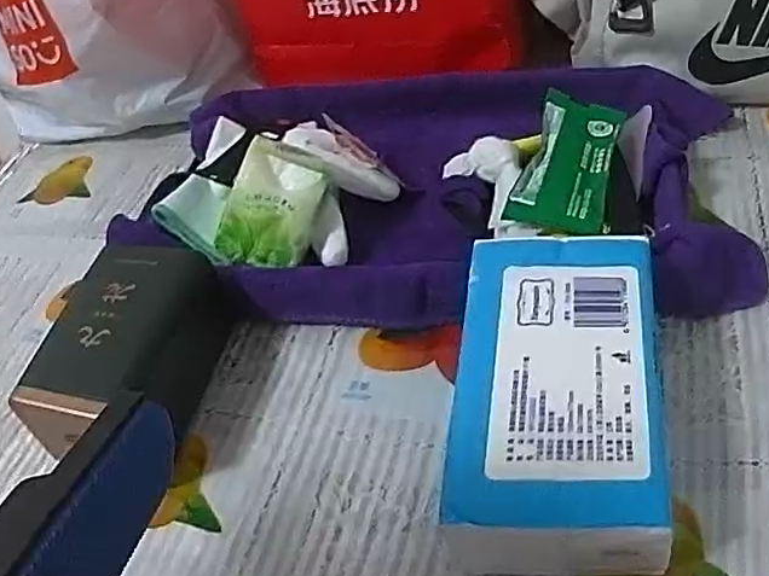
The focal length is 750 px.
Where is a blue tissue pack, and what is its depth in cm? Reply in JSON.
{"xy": [558, 405], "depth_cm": 29.4}
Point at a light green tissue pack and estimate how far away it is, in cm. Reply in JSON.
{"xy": [273, 217], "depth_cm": 43.0}
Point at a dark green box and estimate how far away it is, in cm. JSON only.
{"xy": [114, 344], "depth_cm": 33.6}
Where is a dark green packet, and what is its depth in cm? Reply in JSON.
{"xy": [573, 169], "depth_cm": 44.0}
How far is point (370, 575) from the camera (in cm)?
29.6
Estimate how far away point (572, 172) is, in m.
0.44
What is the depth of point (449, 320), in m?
0.41
